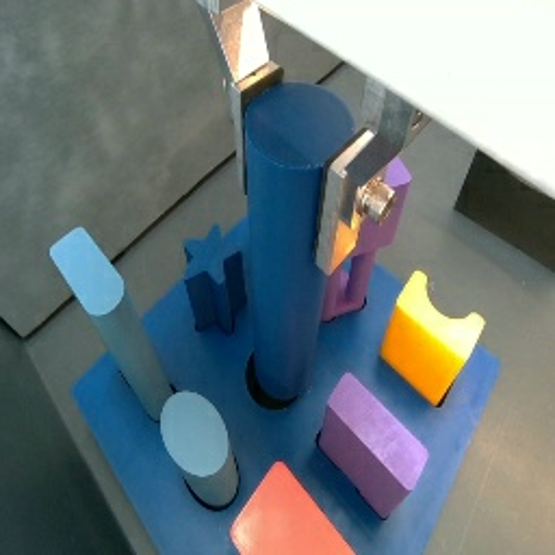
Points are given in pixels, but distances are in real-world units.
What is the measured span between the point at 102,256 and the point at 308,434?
0.503 feet

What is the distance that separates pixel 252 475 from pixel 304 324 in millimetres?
92

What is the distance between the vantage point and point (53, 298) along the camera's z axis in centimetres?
33.7

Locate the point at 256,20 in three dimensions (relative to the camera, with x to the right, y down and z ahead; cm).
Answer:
(-0.6, -7.7, 13.3)

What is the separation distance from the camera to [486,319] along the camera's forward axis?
0.33m

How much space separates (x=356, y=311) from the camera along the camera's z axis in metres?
0.28

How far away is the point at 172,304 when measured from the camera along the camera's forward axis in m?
0.28

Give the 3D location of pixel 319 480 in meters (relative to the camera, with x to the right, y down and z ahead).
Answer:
(0.031, 0.096, 0.216)

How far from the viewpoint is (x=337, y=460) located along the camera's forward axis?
0.704ft

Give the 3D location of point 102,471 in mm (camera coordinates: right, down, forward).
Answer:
(-135, 115, 270)

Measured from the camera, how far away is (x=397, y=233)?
1.254 ft

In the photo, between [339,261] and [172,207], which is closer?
[339,261]

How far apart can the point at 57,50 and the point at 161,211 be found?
15.4 cm

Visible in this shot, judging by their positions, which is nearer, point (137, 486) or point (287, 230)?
point (287, 230)

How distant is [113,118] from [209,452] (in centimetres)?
30.8

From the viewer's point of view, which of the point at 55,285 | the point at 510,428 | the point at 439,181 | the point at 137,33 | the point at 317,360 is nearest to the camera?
the point at 317,360

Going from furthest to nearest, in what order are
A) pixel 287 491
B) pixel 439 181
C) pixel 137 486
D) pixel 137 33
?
pixel 439 181, pixel 137 33, pixel 137 486, pixel 287 491

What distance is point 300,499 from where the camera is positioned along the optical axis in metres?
0.12

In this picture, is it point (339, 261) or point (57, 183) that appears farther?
point (57, 183)

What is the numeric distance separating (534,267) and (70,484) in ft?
1.48

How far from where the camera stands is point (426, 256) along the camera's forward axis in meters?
0.36

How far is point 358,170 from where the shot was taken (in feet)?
0.37

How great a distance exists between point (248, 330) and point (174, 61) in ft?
0.92
